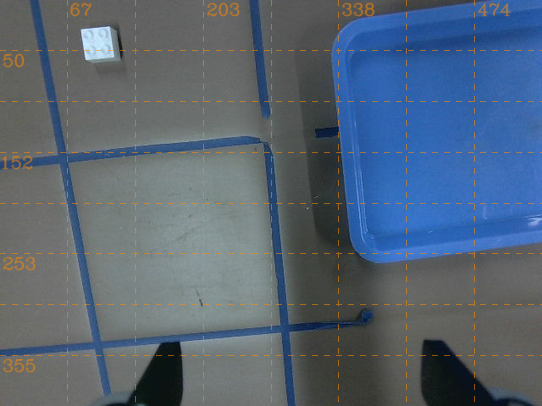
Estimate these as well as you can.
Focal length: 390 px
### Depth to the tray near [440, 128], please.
17.8 inches

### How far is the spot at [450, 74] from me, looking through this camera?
17.3 inches

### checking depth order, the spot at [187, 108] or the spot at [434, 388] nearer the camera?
the spot at [434, 388]

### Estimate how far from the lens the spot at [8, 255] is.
18.9 inches

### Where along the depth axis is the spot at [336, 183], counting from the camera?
18.3 inches

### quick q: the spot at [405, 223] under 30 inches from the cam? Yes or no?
yes

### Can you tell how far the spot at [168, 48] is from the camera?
17.2 inches

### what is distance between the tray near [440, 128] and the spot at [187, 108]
11.5 inches

